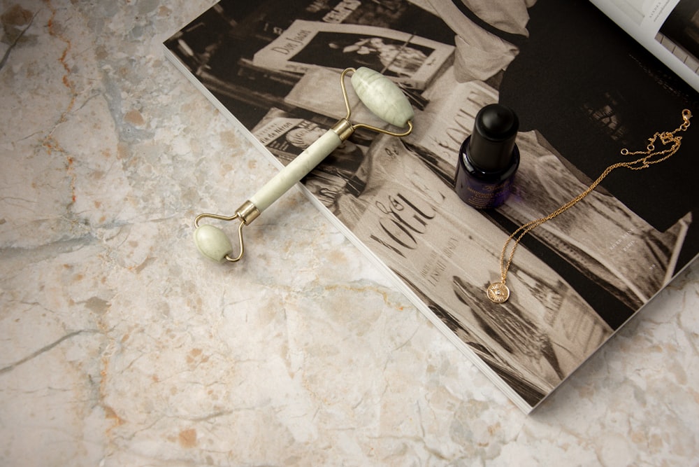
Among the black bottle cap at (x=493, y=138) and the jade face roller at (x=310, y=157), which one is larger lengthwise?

The jade face roller.

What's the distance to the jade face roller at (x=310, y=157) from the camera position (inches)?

22.3 inches.

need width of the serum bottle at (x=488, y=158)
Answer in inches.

1.2 inches.

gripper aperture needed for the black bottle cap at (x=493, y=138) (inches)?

0.8 inches.

